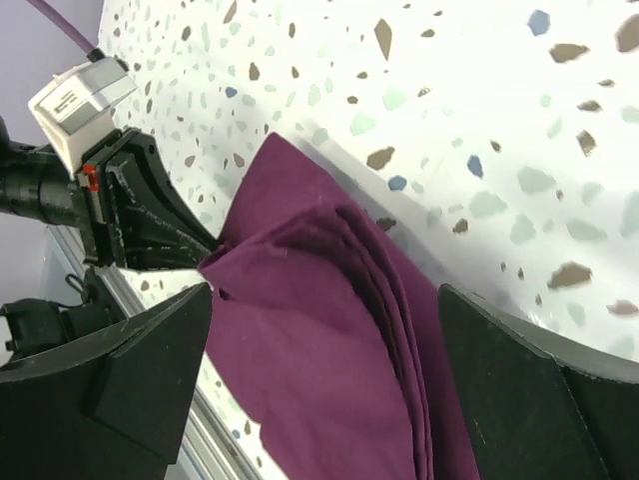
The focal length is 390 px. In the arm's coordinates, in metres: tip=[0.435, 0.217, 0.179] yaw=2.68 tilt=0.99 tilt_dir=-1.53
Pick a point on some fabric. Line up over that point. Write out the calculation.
Fabric: at (340, 372)
Where the gripper would land: (462, 261)
Offset right in the image ≈ -0.057 m
Offset up in the image ≈ -0.072 m
Image right, in the arm's axes = (cos(yaw), sin(yaw)) = (cos(2.68), sin(2.68)) = (-0.895, 0.445)
Image up, in the arm's axes = (-sin(yaw), cos(yaw)) = (-0.445, -0.895)
Move = offset right × image right + offset up × image up = -0.057 × (-0.895, 0.445) + (-0.072) × (-0.445, -0.895) = (0.083, 0.039) m
Goal = tip + move = (0.435, 0.217) + (0.083, 0.039) = (0.518, 0.256) m
Length of the move = √(0.083² + 0.039²) = 0.092 m
Lined up to begin with (within 0.02 m)? 0.092 ≥ 0.02, so no
